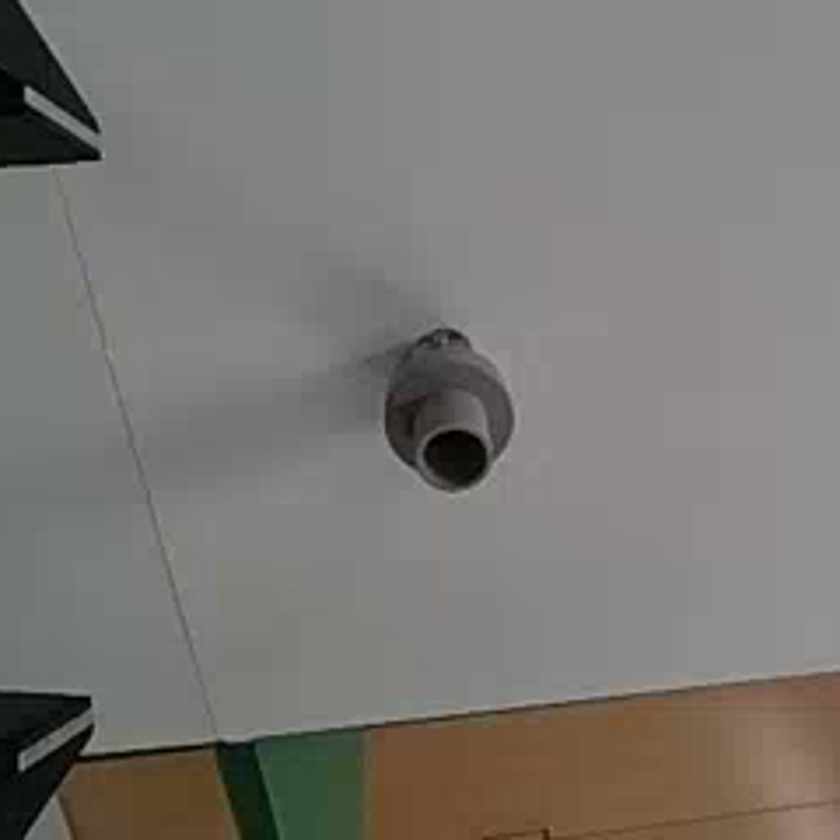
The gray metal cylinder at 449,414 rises 11cm from the table.
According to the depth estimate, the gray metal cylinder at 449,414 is 36cm from the camera.
